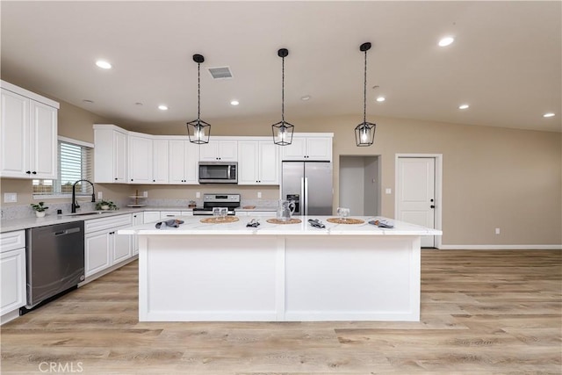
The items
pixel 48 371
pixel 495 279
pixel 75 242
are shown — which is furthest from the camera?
pixel 495 279

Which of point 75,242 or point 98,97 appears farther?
point 98,97

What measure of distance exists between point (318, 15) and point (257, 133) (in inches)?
116

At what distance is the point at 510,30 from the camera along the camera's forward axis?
2250 mm

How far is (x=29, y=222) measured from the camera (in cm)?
240

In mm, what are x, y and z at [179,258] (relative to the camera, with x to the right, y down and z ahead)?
(-968, 679, 2195)

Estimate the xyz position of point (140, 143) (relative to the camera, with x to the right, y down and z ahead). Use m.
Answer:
(-2.65, -0.83, 4.34)

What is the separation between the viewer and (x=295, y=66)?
9.21 feet

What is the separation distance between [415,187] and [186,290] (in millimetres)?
4784

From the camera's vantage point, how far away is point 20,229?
2.21 meters

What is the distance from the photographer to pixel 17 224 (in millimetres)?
2281

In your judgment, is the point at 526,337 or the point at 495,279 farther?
the point at 495,279

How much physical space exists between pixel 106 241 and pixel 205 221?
78.0 inches

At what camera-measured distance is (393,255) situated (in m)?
2.23

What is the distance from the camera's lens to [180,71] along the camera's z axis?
110 inches

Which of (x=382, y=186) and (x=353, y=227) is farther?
(x=382, y=186)

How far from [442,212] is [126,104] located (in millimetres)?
6237

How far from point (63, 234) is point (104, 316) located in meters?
1.08

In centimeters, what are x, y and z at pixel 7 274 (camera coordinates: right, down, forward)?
(-250, 80, 210)

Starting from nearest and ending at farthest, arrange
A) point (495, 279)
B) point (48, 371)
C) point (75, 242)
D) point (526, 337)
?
1. point (48, 371)
2. point (526, 337)
3. point (75, 242)
4. point (495, 279)

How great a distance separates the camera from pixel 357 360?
1.73m

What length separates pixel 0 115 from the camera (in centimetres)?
226

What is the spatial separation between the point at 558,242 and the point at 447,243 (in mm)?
2379
